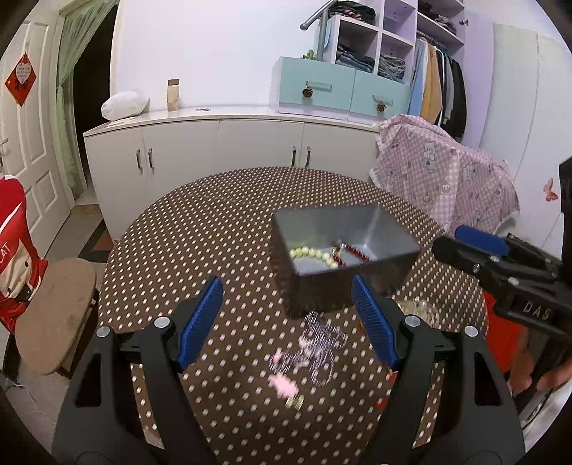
Input: I'd like the distance from the camera to point 241,316. Round it.
Output: 19cm.
Input: How far does point 291,316 lie from the point of view of this shot? Round it.
Output: 19cm.
Input: How far is point 241,316 from point 408,177? Round it.
Output: 98cm.
Input: Of point 471,171 and point 194,363, is the latter farther from the camera? Write 1 for yes and 0 for no.
Output: 0
Input: how far away is point 277,363 from the camera in this shot
Round it.
Output: 16cm.
Input: How far away does point 408,177 sit from the point where this was shot? Round it.
Output: 91cm.
Input: Quick check: how far is point 194,363 from point 162,55? Round it.
Output: 154cm.
Input: Can you tell how far point 162,55 is from the camera? Round it.
Output: 91cm.
